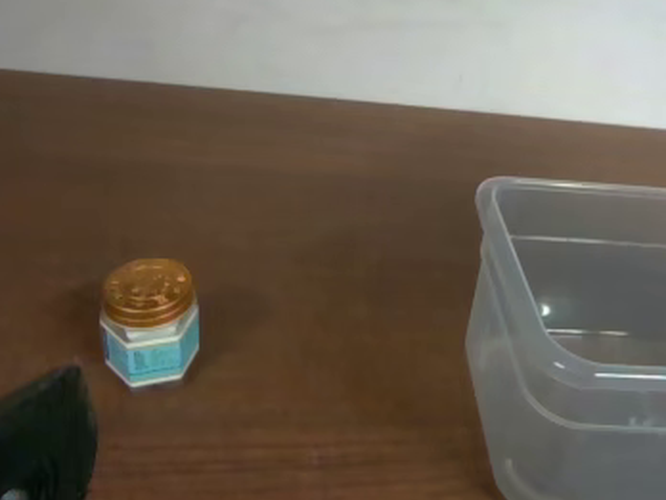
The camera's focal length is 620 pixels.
Looking at the gripper camera image, is the jar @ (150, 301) wider than 6 cm?
Options: Yes | No
-> No
To reach the container @ (642, 280), does the jar need to go left or right, judging by the image?
Options: left | right
-> right
